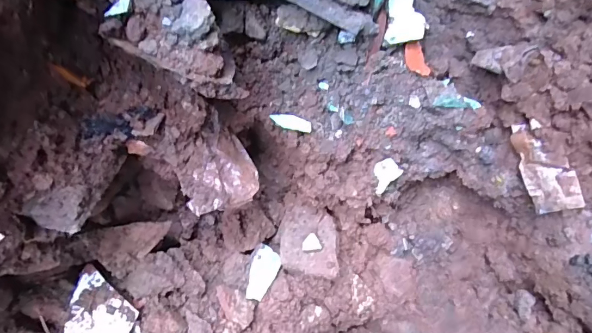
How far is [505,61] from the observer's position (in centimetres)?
34.9

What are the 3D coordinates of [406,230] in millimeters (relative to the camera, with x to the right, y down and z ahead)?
(124, 72, 473)

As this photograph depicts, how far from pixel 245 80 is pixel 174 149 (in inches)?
3.76

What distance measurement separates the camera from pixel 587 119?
1.037 feet

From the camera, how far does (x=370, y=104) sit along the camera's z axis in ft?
1.38

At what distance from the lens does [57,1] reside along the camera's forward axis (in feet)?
0.95

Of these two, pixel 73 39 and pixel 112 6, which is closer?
pixel 112 6

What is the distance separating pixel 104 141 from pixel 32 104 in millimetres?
55

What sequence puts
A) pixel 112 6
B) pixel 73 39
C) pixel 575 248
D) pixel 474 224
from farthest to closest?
pixel 474 224, pixel 575 248, pixel 73 39, pixel 112 6

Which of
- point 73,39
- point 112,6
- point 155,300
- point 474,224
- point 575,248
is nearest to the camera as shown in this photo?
point 112,6

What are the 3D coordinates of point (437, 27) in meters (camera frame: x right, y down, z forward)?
(0.137, -0.135, 0.410)

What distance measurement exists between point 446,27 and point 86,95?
32.7 cm

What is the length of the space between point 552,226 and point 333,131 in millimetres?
214

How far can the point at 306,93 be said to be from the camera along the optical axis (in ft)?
1.33

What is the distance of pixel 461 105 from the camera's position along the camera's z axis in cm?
40.2

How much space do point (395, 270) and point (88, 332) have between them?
30.9 centimetres

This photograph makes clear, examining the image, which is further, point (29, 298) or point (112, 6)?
point (29, 298)

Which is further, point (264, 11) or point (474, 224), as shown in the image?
point (474, 224)

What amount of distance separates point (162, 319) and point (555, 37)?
0.42 meters

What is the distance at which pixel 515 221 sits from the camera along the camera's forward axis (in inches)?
16.07

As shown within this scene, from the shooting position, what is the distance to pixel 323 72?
0.41m

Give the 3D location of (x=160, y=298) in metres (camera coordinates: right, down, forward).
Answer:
(-0.135, 0.132, 0.421)

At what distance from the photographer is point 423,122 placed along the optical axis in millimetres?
413
